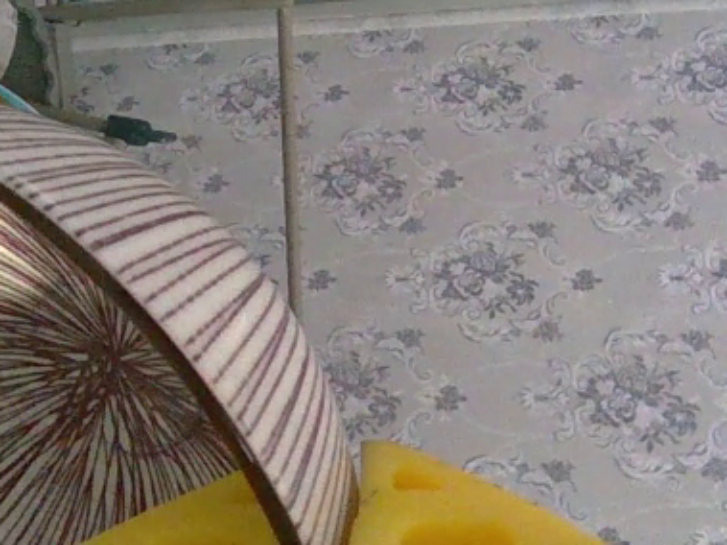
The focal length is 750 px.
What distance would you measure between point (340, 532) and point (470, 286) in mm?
306

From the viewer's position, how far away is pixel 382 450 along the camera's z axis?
0.091m

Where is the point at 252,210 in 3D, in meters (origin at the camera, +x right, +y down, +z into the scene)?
(-0.061, -0.034, 0.405)

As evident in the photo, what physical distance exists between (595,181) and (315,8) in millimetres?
192

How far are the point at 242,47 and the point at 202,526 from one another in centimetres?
41.5

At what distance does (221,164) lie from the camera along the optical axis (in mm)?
419

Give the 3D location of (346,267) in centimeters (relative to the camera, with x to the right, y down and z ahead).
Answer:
(-0.9, -0.3, 38.4)

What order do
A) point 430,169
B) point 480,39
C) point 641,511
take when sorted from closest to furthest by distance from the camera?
point 641,511
point 430,169
point 480,39

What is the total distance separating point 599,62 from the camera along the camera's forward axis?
411 mm

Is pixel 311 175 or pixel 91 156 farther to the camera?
pixel 311 175

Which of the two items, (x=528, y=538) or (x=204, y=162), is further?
(x=204, y=162)

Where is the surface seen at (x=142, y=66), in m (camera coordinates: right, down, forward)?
(-0.139, -0.130, 0.456)

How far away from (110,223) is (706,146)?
37.9 centimetres

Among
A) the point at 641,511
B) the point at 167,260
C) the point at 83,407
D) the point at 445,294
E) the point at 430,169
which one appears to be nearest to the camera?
the point at 167,260

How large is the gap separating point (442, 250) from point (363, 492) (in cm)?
30.4

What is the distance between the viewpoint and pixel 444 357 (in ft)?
1.181

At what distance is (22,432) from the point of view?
0.129 metres

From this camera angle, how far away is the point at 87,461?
5.09 inches

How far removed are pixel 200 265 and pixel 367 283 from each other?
30.6 centimetres

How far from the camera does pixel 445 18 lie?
434mm

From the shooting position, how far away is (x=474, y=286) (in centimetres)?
37.2

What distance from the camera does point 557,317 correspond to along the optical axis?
361 mm

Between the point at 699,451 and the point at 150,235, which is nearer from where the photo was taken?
the point at 150,235
